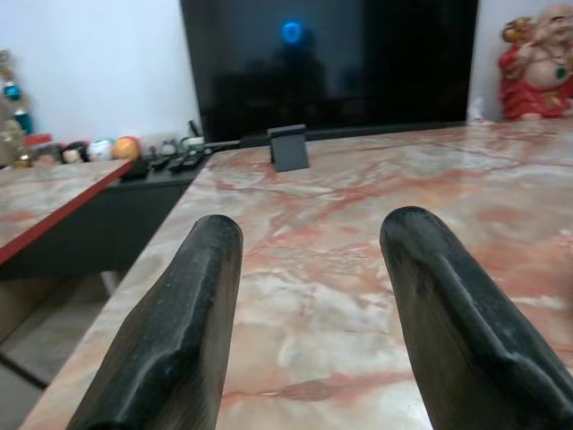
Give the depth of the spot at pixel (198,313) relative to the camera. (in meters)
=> 0.062 m
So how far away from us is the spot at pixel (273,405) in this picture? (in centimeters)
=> 23.1 cm
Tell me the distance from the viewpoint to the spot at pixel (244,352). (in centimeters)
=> 27.5 cm
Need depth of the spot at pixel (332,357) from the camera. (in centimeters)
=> 26.1 cm
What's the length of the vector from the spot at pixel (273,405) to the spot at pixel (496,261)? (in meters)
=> 0.252 m
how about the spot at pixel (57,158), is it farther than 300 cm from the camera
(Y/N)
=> N
